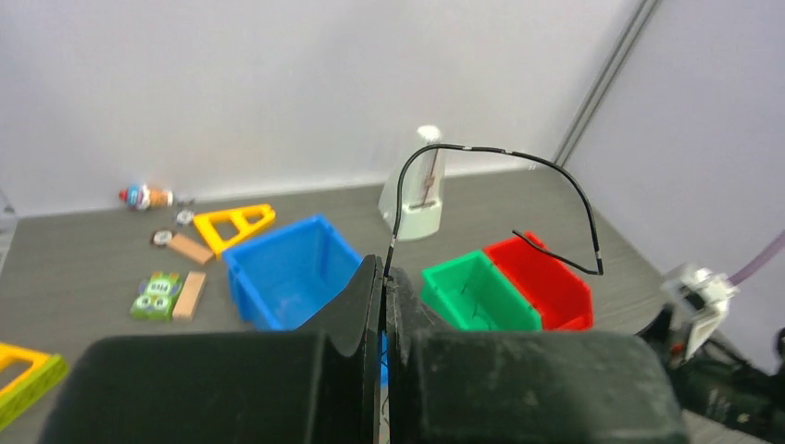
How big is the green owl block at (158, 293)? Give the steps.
Physical size: about 6.7 cm
Edge pixels: (149, 319), (165, 274)
Size in pixels = sqrt((165 - 149)^2 + (319 - 274)^2) = 48 px
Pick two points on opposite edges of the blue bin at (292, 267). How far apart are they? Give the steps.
Physical size: about 17.2 cm
Edge pixels: (232, 301), (352, 250)
Size in pixels = sqrt((352 - 232)^2 + (301 - 250)^2) = 130 px
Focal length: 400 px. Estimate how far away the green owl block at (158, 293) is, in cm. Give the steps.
Depth = focal length * physical size / size in pixels = 400 * 6.7 / 48 = 55.8 cm
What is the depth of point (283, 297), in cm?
60.6
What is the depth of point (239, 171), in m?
0.736
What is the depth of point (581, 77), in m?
0.899
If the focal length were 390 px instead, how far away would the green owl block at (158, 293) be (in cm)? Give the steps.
Depth = focal length * physical size / size in pixels = 390 * 6.7 / 48 = 54.4 cm
